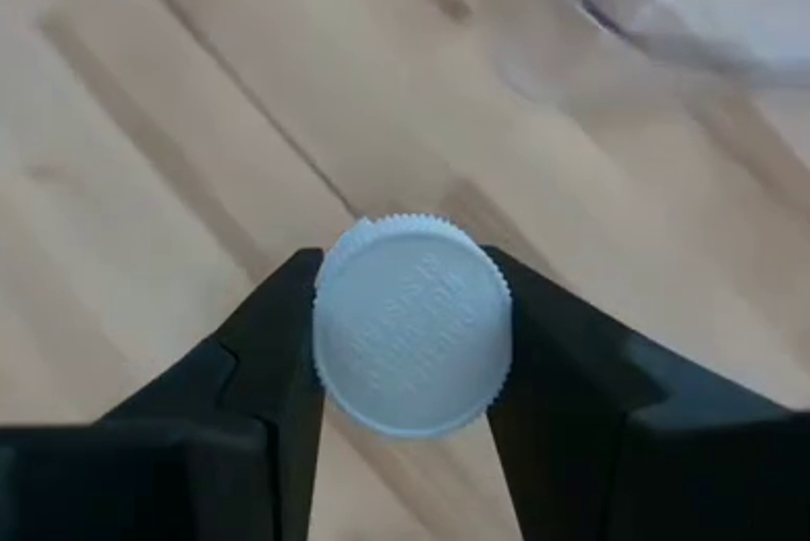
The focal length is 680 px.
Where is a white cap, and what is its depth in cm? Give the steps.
Position in the image: (413, 305)
Endpoints: (412, 216), (412, 436)
Apparent size = 436 - 216 = 220 px
Physical size ≈ 2.3 cm
Distance = focal length * physical size / apparent size = 680 * 2.3 / 220 = 7.1 cm
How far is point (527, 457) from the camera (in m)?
0.081
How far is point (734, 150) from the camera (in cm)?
24.6
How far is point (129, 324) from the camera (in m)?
0.239
